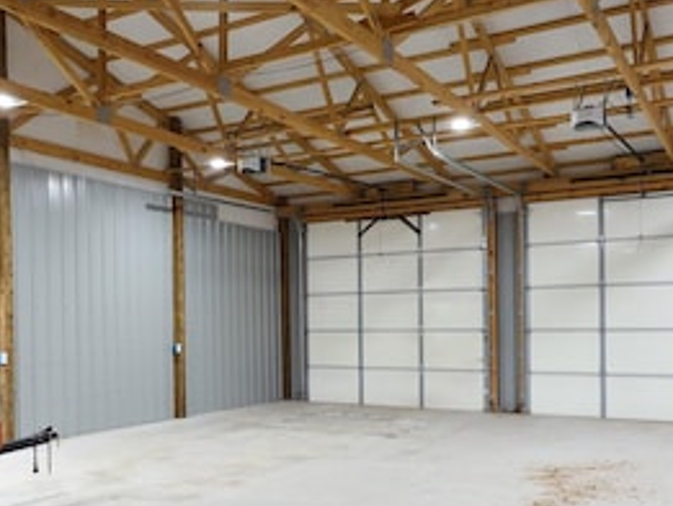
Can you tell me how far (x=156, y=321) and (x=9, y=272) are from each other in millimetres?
3632

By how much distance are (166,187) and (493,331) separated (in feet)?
24.7

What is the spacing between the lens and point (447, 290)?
665 inches

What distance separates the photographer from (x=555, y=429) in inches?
523

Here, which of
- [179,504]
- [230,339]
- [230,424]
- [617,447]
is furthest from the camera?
[230,339]

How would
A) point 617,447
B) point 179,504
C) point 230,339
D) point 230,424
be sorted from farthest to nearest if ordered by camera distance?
point 230,339 → point 230,424 → point 617,447 → point 179,504

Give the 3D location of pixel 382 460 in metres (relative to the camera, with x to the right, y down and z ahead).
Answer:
(0.59, 2.82, 9.86)

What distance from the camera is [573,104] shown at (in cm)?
1279

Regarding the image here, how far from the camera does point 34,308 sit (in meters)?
11.3

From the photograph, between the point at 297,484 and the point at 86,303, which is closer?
the point at 297,484

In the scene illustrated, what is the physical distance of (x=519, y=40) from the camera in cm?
1111

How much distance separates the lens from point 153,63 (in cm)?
815

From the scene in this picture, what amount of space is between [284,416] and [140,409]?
118 inches

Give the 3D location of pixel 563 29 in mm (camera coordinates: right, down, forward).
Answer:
(2976, -2943, 10868)

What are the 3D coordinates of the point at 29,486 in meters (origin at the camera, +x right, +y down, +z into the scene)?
(-3.46, 2.63, 7.74)

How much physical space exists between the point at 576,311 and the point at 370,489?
351 inches

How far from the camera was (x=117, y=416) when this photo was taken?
499 inches

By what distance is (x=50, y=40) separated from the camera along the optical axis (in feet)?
30.1

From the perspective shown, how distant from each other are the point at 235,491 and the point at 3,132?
22.2 feet

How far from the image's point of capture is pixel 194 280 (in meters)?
15.0

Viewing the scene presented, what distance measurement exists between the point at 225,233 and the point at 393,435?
243 inches

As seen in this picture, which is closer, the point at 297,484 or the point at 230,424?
the point at 297,484

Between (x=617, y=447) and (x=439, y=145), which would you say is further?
(x=439, y=145)
